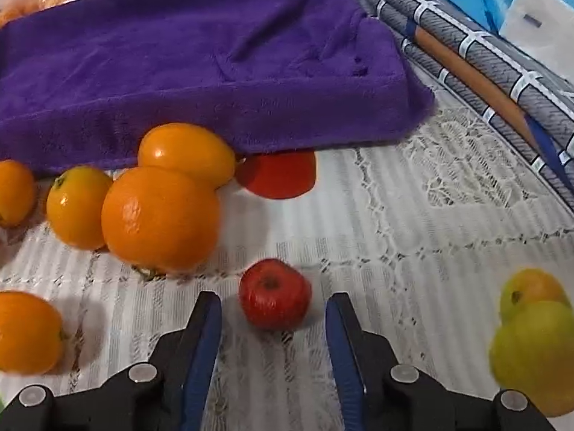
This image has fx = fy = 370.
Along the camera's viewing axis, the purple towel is 22.1 cm out.
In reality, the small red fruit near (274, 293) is 2.3 cm wide.
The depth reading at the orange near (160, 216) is 11.5 cm.
